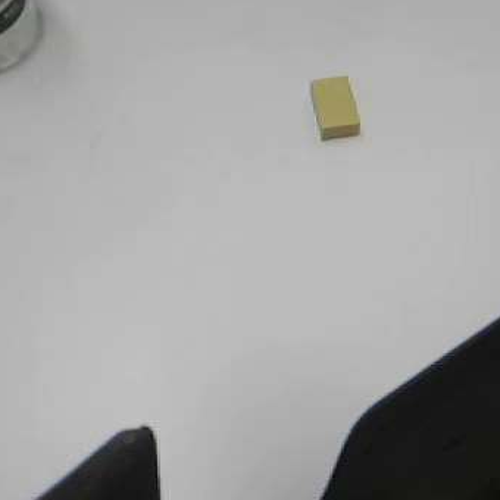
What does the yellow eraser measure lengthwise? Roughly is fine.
0.03 m, roughly.
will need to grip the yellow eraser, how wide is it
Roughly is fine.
Around 0.02 m, I'd say.
